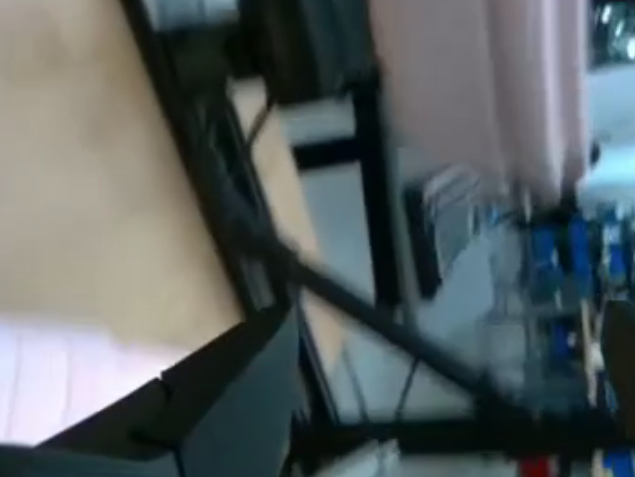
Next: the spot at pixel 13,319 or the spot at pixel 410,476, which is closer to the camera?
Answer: The spot at pixel 13,319.
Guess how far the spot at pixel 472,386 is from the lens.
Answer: 48.6 cm.
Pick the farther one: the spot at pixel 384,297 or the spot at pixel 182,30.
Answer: The spot at pixel 384,297.
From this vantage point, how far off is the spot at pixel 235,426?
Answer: 7.7 cm.
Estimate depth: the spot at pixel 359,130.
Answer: 84.3 cm.
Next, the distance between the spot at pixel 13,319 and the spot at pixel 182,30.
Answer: 24.1 cm.
